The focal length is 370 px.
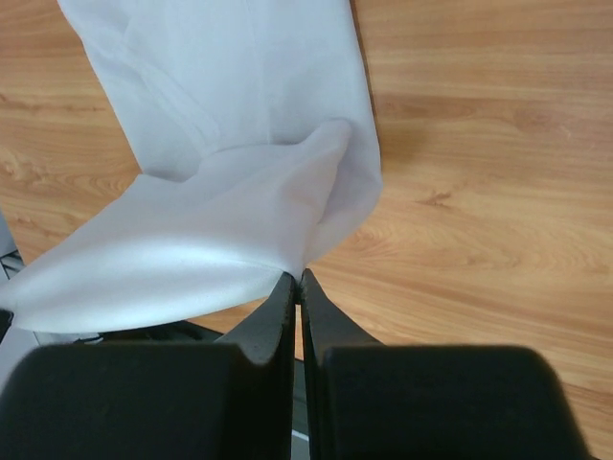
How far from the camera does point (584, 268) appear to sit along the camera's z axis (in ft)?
0.783

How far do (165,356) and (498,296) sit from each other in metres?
0.289

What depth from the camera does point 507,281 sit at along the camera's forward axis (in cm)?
26.4

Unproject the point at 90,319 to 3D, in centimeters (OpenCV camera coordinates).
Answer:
(-12.3, 5.3, 21.4)

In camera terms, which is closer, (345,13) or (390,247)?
(345,13)

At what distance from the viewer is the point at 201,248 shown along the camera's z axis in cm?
17.9

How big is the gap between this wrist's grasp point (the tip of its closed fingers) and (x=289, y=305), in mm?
43

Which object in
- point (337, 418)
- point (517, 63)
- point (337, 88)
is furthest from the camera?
point (337, 88)

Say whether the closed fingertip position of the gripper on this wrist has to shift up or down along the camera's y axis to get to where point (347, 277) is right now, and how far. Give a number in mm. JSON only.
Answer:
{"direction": "down", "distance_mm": 22}

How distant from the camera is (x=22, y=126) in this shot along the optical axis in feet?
1.399

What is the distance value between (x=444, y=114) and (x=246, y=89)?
0.144 m

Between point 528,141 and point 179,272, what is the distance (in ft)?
0.706

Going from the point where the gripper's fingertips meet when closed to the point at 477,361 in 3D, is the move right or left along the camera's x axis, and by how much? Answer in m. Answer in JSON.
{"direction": "right", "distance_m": 0.016}

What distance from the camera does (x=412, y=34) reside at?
0.731 feet

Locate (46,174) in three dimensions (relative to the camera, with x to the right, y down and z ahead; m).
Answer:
(-0.313, -0.065, 0.448)

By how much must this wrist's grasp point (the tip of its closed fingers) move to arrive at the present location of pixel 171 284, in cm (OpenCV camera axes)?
(-6.6, 0.8, 4.1)

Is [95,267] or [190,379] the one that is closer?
[190,379]

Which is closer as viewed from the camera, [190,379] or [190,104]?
[190,379]

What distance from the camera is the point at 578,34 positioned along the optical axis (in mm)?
191

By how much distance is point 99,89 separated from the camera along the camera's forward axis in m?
0.351

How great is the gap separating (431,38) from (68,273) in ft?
0.880

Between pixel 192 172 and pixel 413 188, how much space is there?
0.643 ft

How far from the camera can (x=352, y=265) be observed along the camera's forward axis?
0.316 metres

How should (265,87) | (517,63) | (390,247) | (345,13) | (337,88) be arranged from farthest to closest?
(390,247), (265,87), (337,88), (345,13), (517,63)

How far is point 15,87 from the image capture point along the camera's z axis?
1.319 feet

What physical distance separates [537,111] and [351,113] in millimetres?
111

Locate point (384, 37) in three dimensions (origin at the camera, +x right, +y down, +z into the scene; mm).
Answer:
(51, -119, 230)
